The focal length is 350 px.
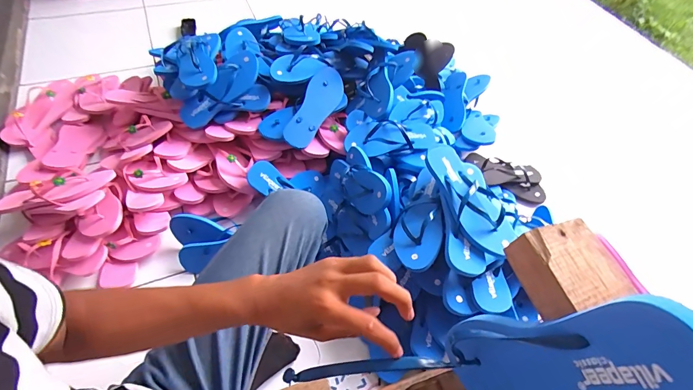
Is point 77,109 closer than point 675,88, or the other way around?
point 77,109

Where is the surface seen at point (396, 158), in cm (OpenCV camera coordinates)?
(12.7, -9.3, 88.9)

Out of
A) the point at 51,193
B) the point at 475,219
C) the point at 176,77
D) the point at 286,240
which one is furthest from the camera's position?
the point at 176,77

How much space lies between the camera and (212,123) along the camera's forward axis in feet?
2.923

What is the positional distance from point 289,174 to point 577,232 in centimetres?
70.2

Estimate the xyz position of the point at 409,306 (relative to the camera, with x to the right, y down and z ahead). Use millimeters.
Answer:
(57, 101, 317)

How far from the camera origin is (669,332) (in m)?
0.176

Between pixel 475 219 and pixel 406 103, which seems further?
pixel 406 103

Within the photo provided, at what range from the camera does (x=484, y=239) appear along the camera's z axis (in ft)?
2.015

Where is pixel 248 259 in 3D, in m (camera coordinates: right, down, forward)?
(-0.135, 0.089, 0.483)

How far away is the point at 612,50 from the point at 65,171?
2.569 metres

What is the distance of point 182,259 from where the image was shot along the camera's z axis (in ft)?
2.517

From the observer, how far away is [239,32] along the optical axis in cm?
93.0

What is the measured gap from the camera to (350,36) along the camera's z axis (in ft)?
3.113

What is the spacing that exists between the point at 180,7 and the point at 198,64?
730mm

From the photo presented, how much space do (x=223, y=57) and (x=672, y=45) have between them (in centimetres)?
238.5

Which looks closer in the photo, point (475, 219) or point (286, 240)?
point (286, 240)

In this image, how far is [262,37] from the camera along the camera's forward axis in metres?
1.110

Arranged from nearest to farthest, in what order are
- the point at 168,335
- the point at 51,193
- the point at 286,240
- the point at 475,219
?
the point at 168,335 < the point at 286,240 < the point at 475,219 < the point at 51,193

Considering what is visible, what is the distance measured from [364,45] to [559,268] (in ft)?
2.642

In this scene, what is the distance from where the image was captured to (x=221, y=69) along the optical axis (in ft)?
2.766

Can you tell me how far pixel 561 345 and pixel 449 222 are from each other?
41.4 centimetres

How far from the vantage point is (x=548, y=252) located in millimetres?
264
